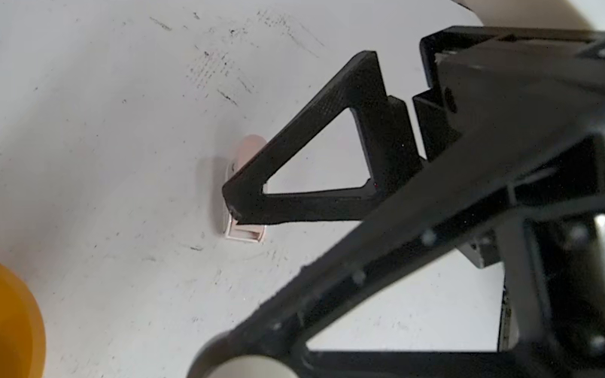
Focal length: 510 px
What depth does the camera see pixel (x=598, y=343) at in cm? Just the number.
9.9
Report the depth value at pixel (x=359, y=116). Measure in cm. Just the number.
20.0
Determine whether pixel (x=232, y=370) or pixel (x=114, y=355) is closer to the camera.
pixel (x=232, y=370)
